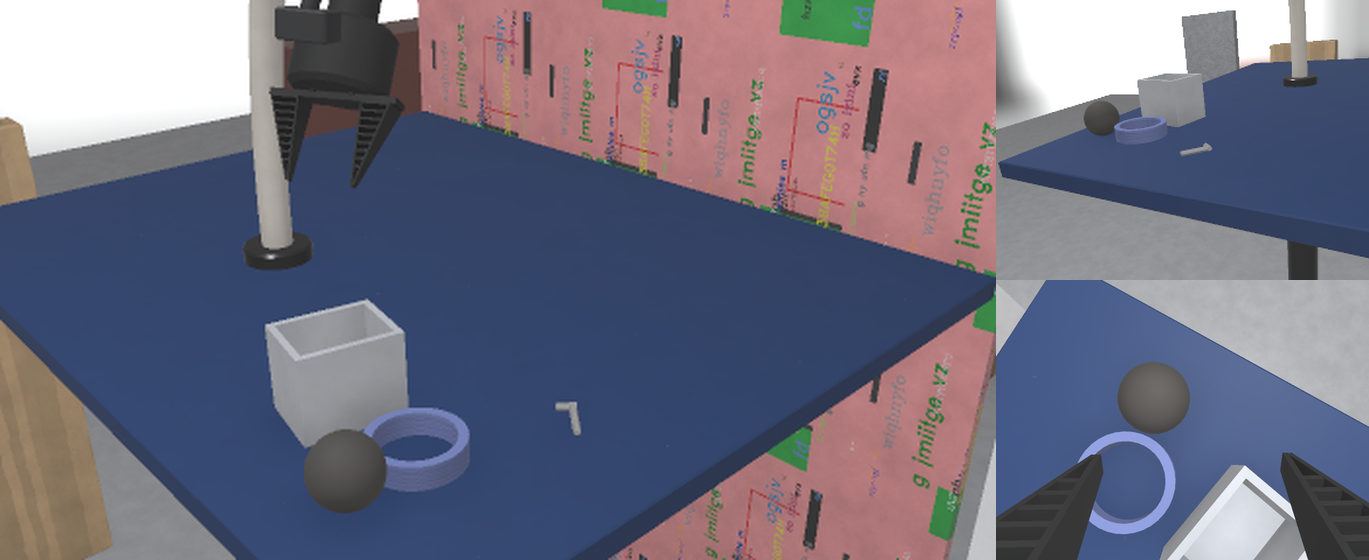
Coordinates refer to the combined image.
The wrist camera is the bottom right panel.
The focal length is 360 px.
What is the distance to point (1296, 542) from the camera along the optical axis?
0.28 meters

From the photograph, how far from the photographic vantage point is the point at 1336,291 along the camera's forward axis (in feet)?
4.39

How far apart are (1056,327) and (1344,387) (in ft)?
3.85

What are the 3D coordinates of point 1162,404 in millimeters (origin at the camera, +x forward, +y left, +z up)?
(303, 17, 14)

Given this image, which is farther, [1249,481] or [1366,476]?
[1366,476]

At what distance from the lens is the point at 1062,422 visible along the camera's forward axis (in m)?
0.37

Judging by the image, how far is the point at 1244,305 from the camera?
1340 mm

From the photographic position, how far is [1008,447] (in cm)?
36.5

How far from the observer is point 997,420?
1.211ft

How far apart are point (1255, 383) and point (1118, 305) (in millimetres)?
165

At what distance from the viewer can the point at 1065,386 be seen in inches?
14.63

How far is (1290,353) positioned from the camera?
1313 millimetres

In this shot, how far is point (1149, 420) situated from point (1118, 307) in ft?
0.47

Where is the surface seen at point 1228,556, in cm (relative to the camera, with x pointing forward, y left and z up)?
(34.4, -4.5, -13.3)

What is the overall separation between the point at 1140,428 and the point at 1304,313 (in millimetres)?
1203
